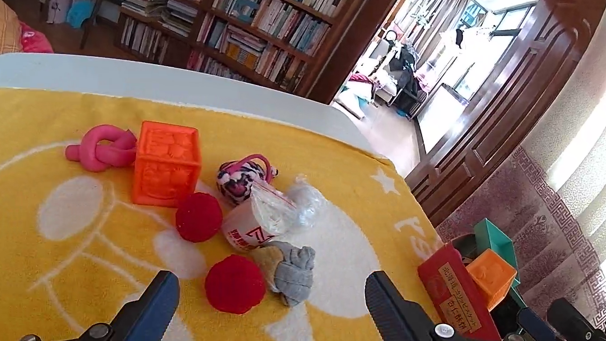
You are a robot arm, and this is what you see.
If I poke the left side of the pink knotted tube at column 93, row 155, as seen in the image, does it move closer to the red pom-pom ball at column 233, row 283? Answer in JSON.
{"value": "yes"}
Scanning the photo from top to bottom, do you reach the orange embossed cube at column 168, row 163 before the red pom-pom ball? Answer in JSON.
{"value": "yes"}
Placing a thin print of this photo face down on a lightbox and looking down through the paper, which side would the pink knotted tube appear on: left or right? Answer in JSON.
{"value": "right"}
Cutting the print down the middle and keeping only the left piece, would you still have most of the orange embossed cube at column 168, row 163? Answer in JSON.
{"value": "yes"}
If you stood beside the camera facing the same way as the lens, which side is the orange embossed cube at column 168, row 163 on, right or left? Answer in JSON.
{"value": "left"}
